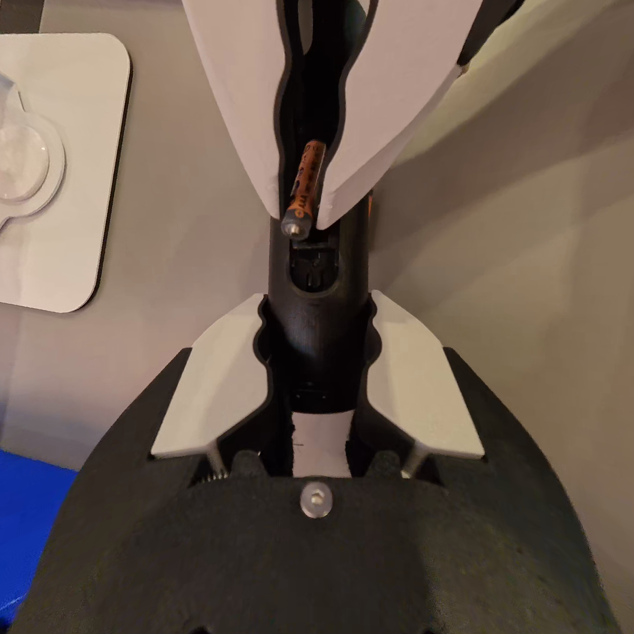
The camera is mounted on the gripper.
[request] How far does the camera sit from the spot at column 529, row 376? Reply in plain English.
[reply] The distance between the lens and the spot at column 529, row 376 is 6.6 inches.
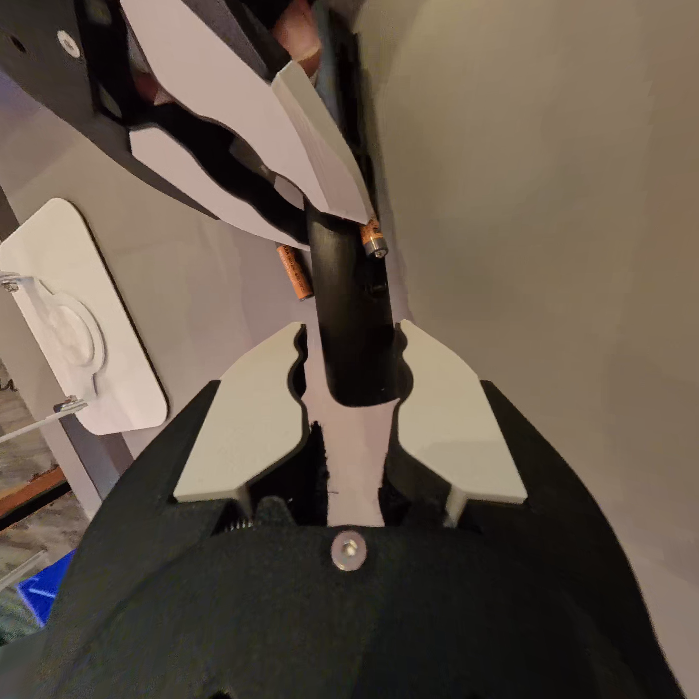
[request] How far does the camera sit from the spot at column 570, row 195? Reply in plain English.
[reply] The distance between the lens and the spot at column 570, row 195 is 5.6 inches.
